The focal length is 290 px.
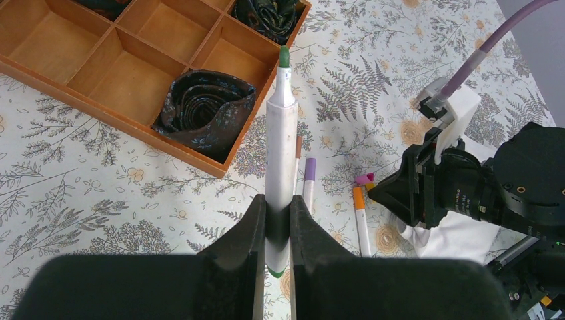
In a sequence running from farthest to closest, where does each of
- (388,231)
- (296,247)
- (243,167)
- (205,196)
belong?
1. (388,231)
2. (243,167)
3. (205,196)
4. (296,247)

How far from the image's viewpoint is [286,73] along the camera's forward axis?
4.09 inches

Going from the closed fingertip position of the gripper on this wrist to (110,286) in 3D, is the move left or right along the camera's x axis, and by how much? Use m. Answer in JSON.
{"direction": "left", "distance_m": 0.017}

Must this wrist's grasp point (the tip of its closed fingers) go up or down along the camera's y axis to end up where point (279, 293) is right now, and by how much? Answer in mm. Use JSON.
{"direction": "down", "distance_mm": 136}

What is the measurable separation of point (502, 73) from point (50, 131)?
0.746 metres

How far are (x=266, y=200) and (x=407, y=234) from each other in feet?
1.044

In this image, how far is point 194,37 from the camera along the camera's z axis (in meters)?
0.369

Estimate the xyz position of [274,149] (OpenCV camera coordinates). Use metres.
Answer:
(-0.004, -0.005, 0.115)

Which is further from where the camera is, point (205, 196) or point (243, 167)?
point (243, 167)

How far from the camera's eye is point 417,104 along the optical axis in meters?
0.278

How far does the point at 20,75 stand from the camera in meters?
0.274

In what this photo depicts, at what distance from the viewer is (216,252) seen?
7.5cm

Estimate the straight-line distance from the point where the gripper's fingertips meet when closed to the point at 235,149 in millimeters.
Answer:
171

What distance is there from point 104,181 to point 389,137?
38.4 cm

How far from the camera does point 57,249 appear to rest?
280 mm

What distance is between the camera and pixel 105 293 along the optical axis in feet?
0.103

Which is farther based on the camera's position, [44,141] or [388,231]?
[388,231]

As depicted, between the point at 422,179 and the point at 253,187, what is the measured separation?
0.193m

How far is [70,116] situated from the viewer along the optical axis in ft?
1.009

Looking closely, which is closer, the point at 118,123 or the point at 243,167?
the point at 118,123

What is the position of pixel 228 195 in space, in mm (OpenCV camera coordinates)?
(-66, 40, 344)

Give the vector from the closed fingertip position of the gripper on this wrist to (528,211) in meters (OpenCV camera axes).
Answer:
(0.182, 0.016, 0.058)

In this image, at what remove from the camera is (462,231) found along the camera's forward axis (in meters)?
0.419

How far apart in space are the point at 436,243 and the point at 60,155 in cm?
47.7

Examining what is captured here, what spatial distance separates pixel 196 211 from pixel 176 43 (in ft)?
0.692

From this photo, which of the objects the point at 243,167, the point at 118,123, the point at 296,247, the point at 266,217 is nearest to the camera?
the point at 296,247

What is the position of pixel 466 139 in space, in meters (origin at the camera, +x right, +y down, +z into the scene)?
(0.294, -0.037, 0.458)
